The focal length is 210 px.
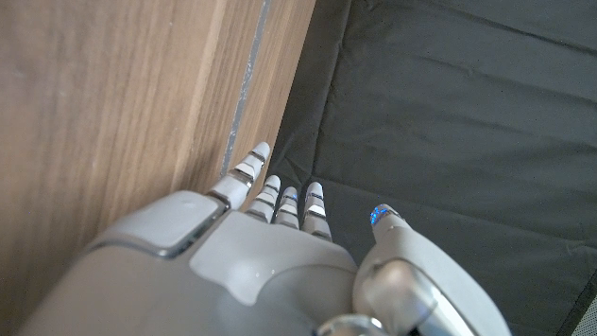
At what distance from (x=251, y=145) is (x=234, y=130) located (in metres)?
0.082

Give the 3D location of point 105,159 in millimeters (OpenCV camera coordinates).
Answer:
(-90, -4, 100)

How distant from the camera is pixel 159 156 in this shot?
0.134m

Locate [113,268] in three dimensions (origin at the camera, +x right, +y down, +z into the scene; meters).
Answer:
(-0.043, 0.022, 0.049)

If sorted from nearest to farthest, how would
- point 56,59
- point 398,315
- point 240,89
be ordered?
1. point 398,315
2. point 56,59
3. point 240,89

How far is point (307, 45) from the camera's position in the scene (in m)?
0.473

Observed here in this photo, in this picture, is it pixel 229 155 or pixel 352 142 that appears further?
pixel 352 142

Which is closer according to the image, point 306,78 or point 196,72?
point 196,72

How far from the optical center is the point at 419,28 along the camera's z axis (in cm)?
44.7

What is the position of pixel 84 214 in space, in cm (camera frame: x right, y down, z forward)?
(-9.8, 2.0, 9.7)

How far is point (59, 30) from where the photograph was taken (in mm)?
72

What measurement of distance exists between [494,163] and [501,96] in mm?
135

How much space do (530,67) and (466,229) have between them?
346 mm

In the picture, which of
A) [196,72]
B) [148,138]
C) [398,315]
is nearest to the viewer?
[398,315]

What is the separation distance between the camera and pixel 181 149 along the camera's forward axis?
0.510 ft

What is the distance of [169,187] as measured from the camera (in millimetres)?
154

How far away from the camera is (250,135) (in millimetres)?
304

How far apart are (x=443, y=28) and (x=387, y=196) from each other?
1.140 feet

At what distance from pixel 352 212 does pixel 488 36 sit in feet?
1.464

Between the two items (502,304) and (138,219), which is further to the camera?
(502,304)

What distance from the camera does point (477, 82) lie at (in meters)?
0.451

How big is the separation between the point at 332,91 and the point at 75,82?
446 mm

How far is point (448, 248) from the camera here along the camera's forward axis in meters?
0.501
